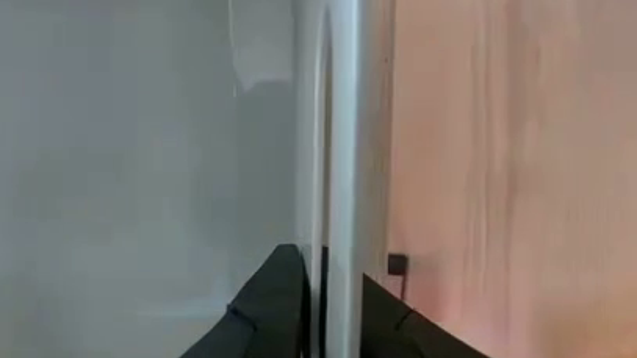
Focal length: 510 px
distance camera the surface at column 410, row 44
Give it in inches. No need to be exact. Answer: ~10 in.
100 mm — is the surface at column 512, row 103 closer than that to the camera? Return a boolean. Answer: False
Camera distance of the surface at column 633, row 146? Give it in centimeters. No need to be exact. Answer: ~25 cm.
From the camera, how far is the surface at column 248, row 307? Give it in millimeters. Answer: ~75 mm.
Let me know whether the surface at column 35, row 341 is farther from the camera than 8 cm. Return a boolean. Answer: True
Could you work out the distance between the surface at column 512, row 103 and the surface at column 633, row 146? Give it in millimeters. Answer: ~56 mm.
